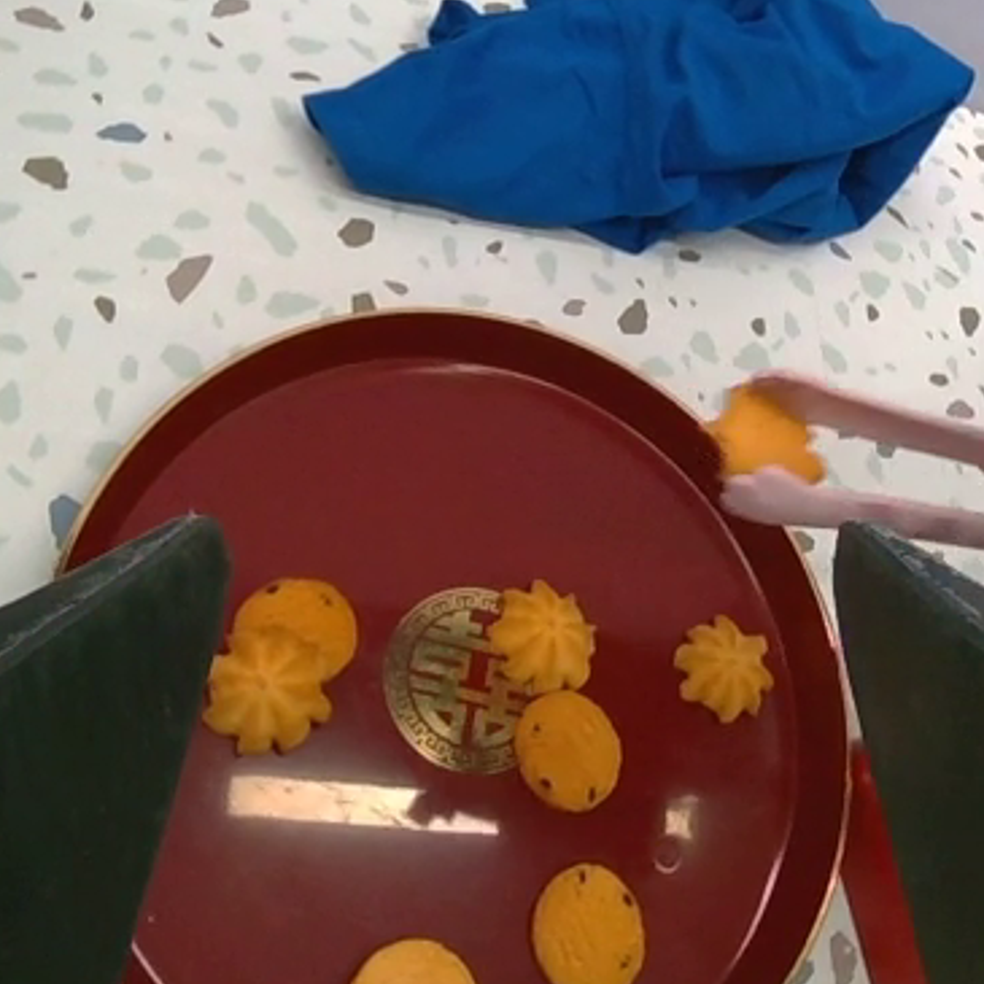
In a left-to-right scan of the image, is the cloth seen at (710, 82) met after or before the midpoint?
after
If you had to point to where the cloth seen at (710, 82) is, would you point left or right of centre?
right
